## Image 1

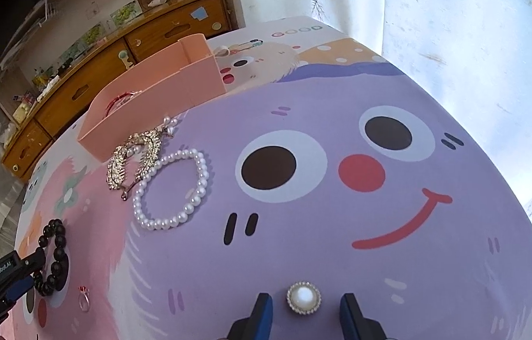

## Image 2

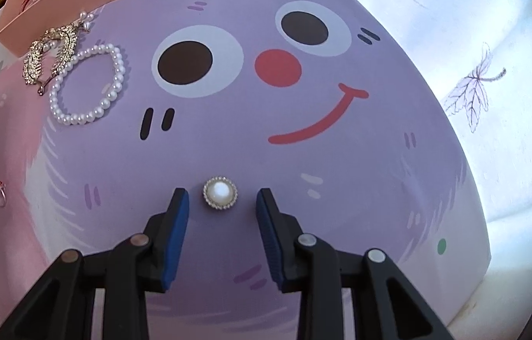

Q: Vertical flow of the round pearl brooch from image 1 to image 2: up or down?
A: up
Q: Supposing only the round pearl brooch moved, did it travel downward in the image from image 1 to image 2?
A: no
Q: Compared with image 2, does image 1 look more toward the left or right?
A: left
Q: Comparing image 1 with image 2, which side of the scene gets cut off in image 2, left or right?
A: left
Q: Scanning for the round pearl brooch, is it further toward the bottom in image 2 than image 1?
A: no
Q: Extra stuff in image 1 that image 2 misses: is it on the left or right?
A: left
